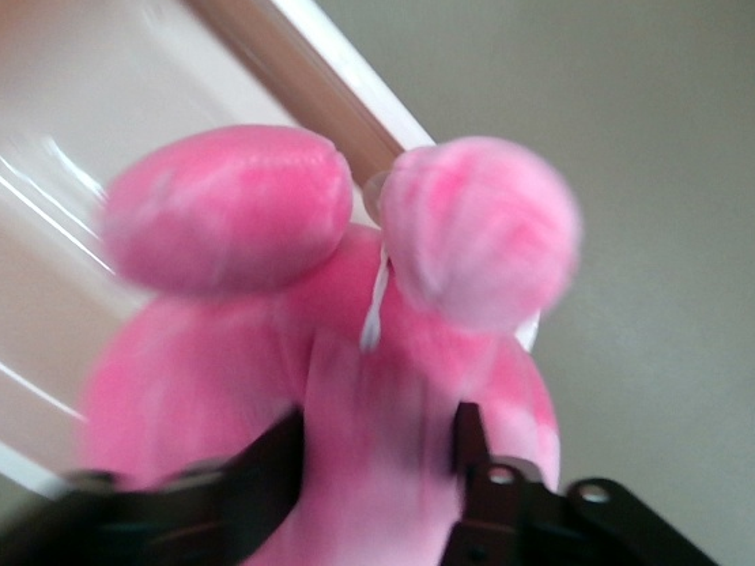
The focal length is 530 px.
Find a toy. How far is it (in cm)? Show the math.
Location: (257, 204)
Opposite edges: (124, 328), (534, 366)
Size in pixels = sqrt((534 - 124)^2 + (366 - 328)^2) = 412 px
Real size ≈ 14.8 cm
Depth = focal length * real size / size in pixels = 530 * 14.8 / 412 = 19.0 cm
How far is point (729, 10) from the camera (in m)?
0.403
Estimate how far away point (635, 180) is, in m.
0.422
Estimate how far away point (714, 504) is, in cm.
53.3
